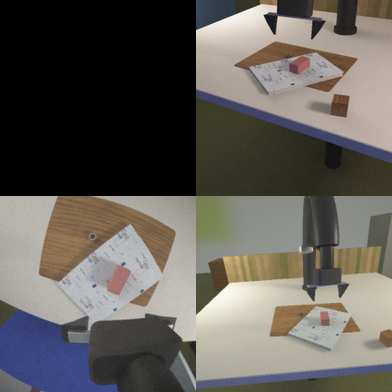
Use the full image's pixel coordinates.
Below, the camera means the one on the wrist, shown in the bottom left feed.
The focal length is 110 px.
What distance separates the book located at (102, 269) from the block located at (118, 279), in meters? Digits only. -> 0.046
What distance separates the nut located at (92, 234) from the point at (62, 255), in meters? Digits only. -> 0.087
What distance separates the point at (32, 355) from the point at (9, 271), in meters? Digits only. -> 0.455
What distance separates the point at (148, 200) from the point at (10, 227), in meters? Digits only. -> 0.389
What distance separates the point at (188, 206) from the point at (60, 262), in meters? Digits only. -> 0.404
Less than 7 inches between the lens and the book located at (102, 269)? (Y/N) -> N
